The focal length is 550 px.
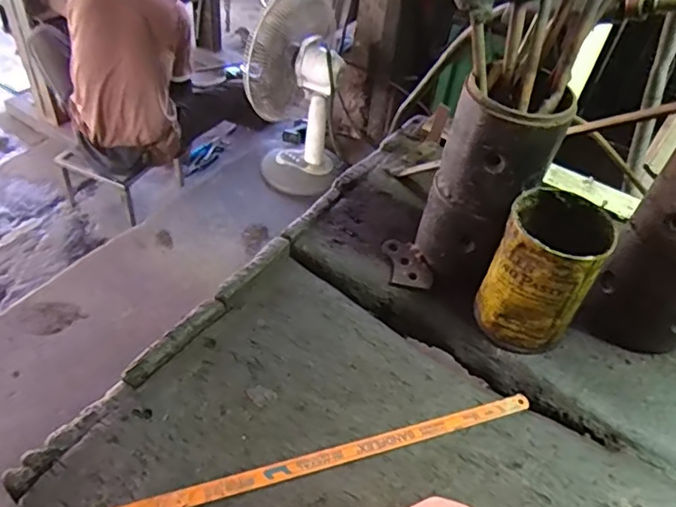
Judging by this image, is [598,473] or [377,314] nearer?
[598,473]

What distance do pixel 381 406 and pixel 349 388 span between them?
2.8 centimetres

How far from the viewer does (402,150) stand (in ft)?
2.06

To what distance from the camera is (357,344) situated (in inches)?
17.60

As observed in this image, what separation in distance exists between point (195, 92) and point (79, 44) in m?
0.46

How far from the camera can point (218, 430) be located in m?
0.39

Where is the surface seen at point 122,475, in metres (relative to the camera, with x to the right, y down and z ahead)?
(-0.139, 0.143, 0.350)

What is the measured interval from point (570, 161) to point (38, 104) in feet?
7.35

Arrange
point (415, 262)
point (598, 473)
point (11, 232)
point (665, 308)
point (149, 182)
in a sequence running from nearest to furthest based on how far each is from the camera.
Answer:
point (598, 473) → point (665, 308) → point (415, 262) → point (11, 232) → point (149, 182)

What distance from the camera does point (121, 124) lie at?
1.79 meters

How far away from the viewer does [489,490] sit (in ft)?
1.24

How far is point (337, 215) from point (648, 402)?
1.010 feet

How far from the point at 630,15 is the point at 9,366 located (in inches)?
55.84

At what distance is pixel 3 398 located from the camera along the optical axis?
1.26m

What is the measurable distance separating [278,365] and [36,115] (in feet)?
7.58

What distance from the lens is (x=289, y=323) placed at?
0.45 meters

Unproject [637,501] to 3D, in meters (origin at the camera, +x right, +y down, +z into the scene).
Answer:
(0.206, 0.170, 0.378)

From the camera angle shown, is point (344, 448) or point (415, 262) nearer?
point (344, 448)

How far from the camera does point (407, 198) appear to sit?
570mm

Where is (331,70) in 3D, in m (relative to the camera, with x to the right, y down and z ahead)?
(-0.019, -0.563, 1.678)

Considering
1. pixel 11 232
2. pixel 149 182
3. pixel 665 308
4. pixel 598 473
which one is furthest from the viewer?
pixel 149 182

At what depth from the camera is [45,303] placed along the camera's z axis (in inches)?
54.43

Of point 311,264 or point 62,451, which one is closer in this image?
point 62,451
